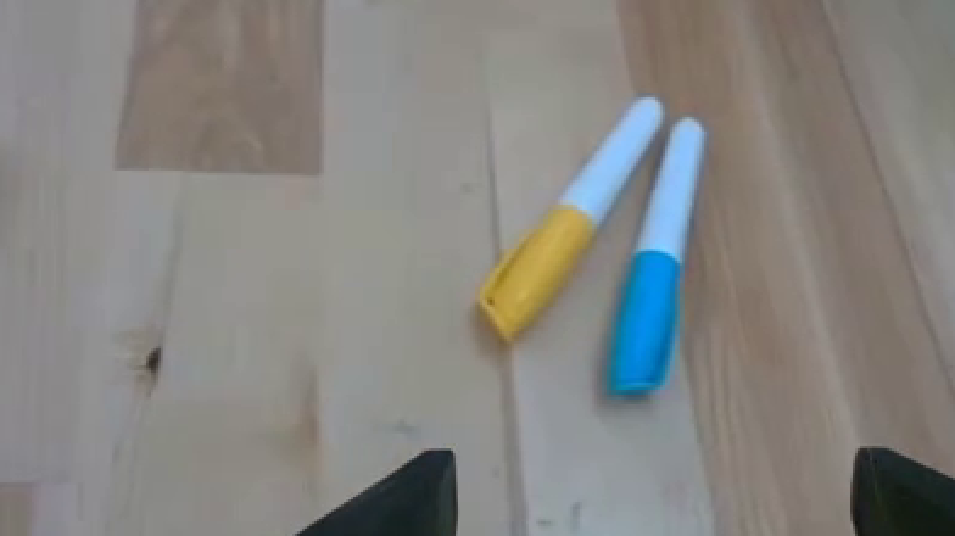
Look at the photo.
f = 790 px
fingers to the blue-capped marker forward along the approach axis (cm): 8.7
